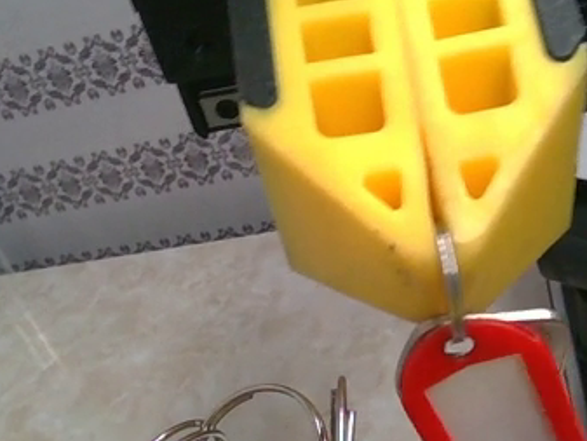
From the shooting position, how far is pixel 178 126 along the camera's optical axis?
2.674 ft

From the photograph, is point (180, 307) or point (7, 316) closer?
point (180, 307)

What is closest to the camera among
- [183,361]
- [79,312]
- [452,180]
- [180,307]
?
[452,180]

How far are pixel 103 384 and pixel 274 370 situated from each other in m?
0.172

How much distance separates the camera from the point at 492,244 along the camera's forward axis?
8.9 centimetres

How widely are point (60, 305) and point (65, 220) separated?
17.2 cm

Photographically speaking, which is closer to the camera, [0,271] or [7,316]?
[7,316]

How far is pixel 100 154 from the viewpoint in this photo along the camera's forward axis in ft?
2.815

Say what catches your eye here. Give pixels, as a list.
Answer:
- key [413, 394]

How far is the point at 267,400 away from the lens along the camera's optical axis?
554 mm

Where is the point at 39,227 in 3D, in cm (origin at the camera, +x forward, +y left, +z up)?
(94.1, 34.0, -1.1)

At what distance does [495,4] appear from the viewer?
0.337ft

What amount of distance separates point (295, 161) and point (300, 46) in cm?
1.9

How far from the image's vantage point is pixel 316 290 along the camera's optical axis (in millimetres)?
662

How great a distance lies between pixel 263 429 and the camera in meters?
0.528

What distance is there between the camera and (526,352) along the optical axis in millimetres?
92

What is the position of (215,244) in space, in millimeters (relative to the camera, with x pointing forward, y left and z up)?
(794, 89, -29)

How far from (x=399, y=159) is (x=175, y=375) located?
1.832ft
